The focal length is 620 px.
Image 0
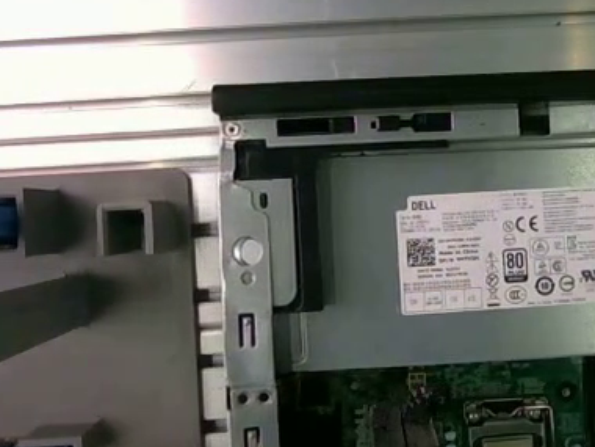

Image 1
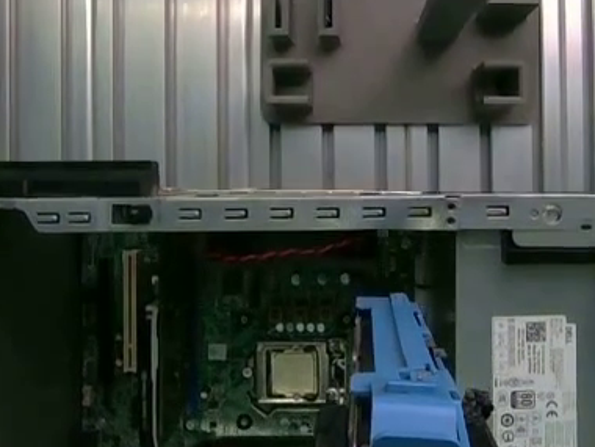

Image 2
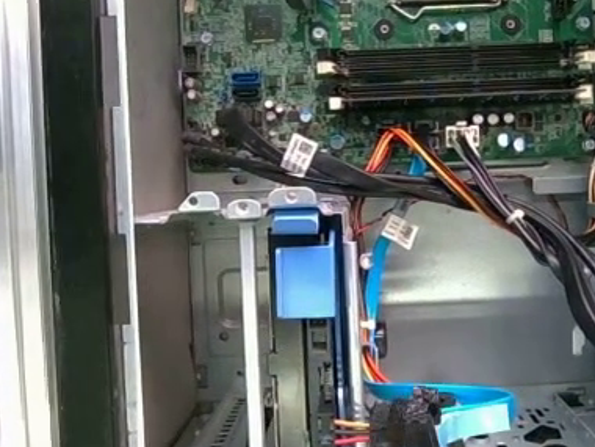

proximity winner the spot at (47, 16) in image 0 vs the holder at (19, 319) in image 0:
The holder at (19, 319) in image 0
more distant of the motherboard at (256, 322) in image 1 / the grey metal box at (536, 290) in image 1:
The motherboard
